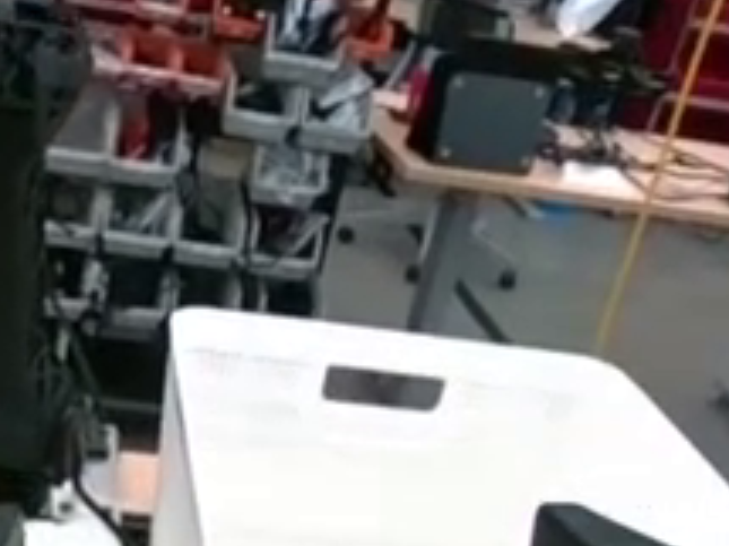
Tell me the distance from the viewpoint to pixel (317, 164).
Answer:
I'd say 2.40 m.
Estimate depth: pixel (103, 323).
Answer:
2.39 m from the camera.
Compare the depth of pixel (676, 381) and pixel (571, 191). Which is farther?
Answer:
pixel (676, 381)
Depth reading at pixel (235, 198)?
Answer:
Depth: 2.44 m.
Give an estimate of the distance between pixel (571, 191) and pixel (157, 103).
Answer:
It comes to 0.89 m.
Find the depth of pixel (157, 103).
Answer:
About 2.31 m.
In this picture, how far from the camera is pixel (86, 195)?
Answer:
Its depth is about 2.34 m.
